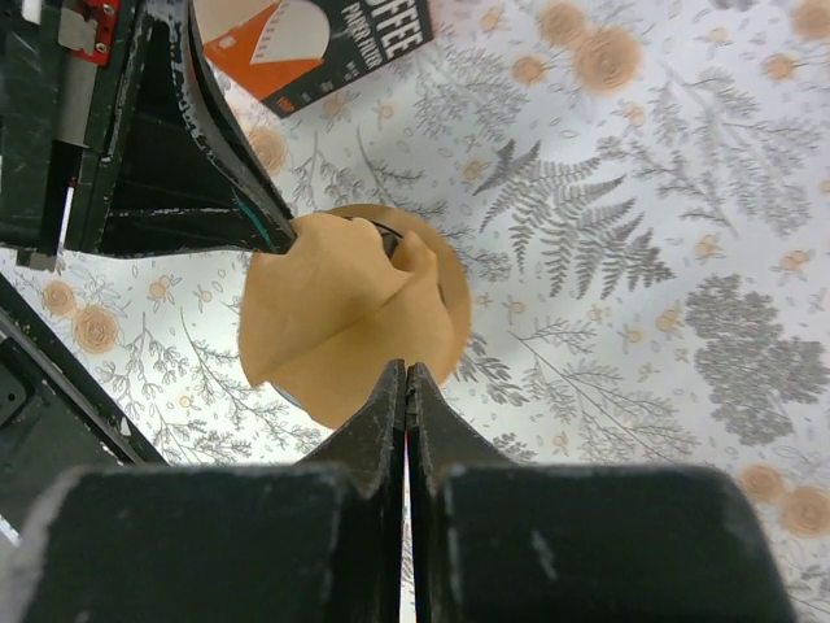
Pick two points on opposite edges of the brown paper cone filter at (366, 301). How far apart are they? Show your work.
Real span ≈ 12.5 cm
Endpoints: (240, 355), (460, 262)
Span in pixels = √((460 − 240)² + (355 − 262)²) = 239 px
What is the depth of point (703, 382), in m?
0.376
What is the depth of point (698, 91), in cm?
35.9
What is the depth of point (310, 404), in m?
0.230
